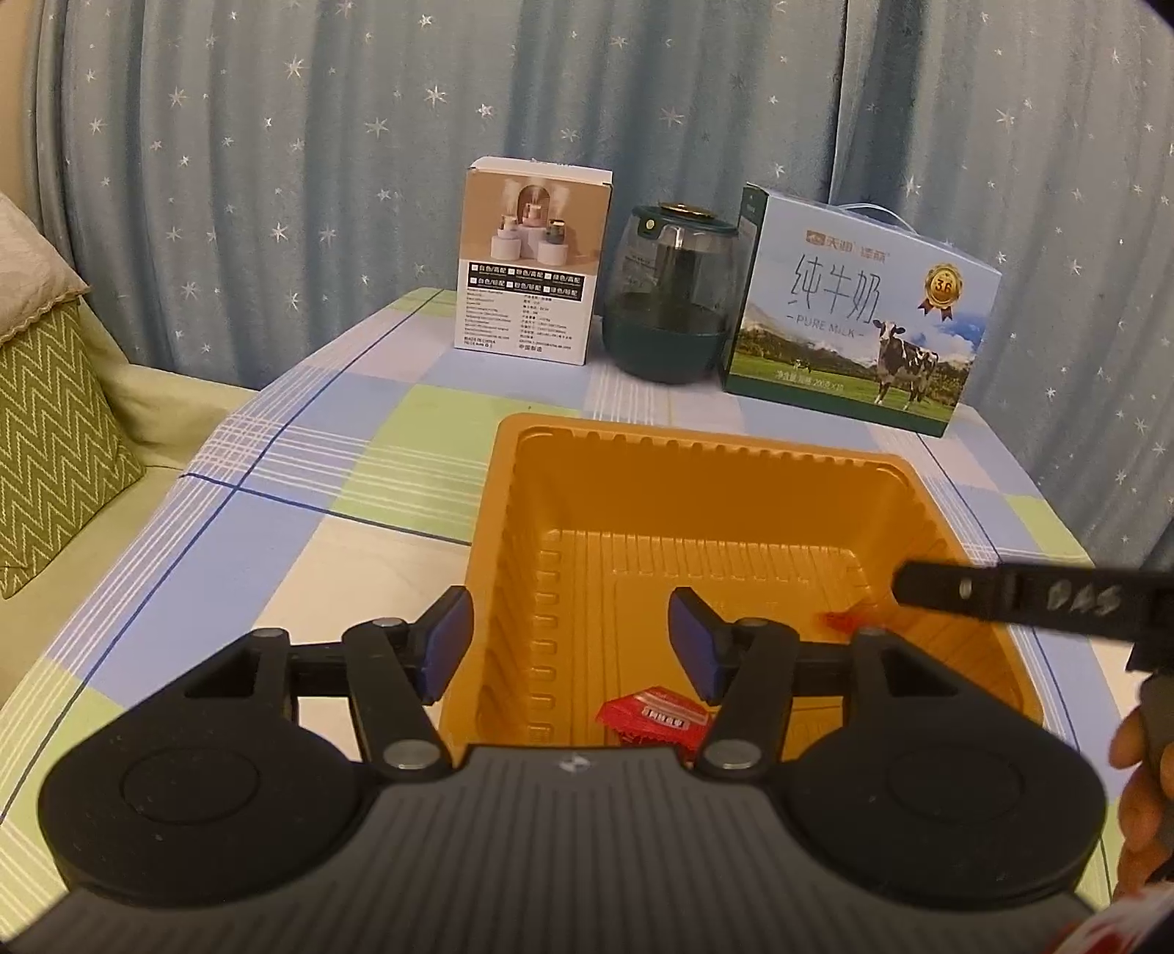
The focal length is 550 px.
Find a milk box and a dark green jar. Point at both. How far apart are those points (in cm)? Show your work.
Milk box: at (858, 316), depth ≈ 46.3 cm
Dark green jar: at (671, 293), depth ≈ 47.0 cm
Gap across the image ≈ 18.7 cm
Depth gap = 47.0 - 46.3 = 0.7 cm
Distance = sqrt(gap across the image^2 + depth gap^2) = sqrt(18.7^2 + 0.7^2) = 18.7 cm
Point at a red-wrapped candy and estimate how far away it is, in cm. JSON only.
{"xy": [654, 720], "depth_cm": 18.9}
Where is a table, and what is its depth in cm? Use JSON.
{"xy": [351, 456], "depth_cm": 36.8}
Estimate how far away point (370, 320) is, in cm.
57.1
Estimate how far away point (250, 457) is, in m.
0.350
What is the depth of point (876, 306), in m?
0.454
